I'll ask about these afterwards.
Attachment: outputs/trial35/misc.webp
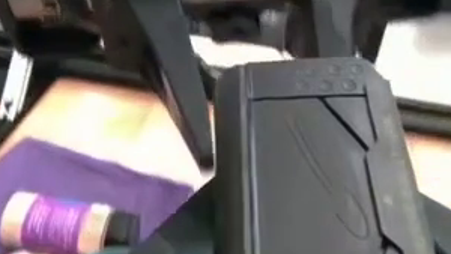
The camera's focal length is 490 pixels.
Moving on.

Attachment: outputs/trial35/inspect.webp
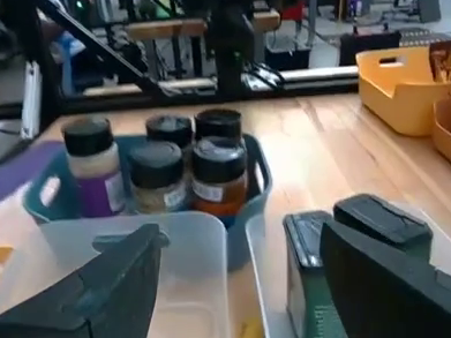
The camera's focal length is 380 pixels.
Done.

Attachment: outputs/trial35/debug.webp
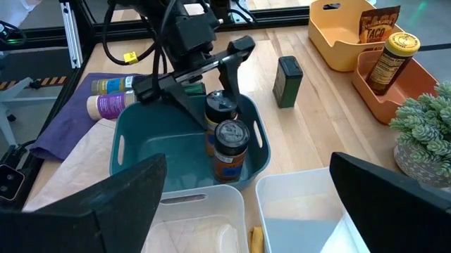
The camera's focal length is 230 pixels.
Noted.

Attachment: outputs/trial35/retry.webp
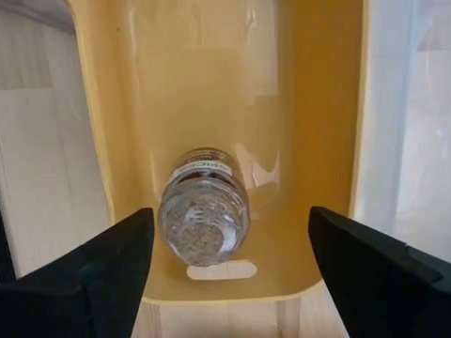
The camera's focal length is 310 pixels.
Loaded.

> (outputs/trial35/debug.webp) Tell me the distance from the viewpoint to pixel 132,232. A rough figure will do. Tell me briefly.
Its depth is about 8 centimeters.
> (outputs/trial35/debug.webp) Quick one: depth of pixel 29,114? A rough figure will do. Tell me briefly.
About 155 centimeters from the camera.
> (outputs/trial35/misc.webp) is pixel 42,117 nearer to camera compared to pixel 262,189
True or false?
false
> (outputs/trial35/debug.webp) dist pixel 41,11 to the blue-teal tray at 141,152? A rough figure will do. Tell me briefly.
I'd say 377 centimeters.
